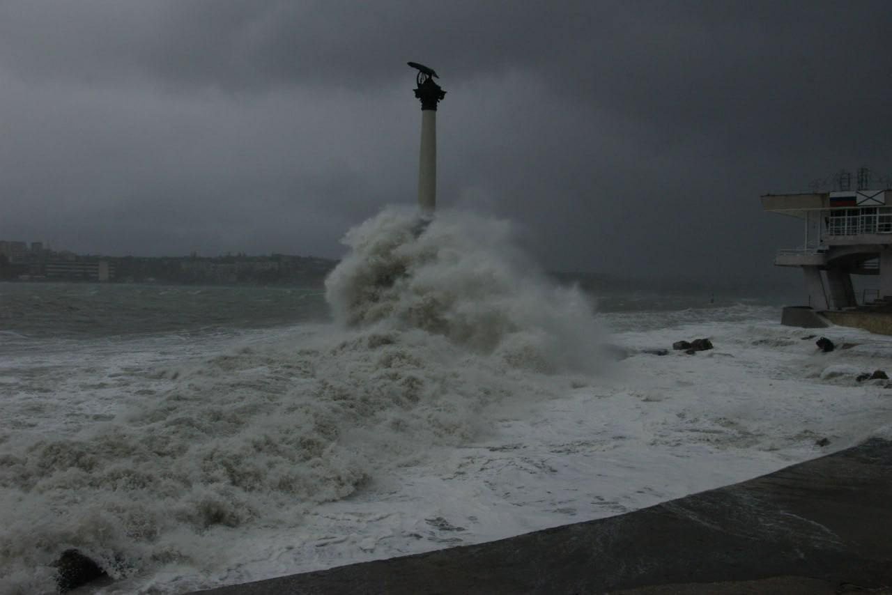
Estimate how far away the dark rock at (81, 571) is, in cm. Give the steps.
Endpoints: (56, 572), (107, 572)
True size ~ 30.6 cm
Apparent size = 107 - 56 = 51 px
Focal length ~ 660 px
Depth = focal length * true size / apparent size = 660 * 30.6 / 51 = 396.0 cm
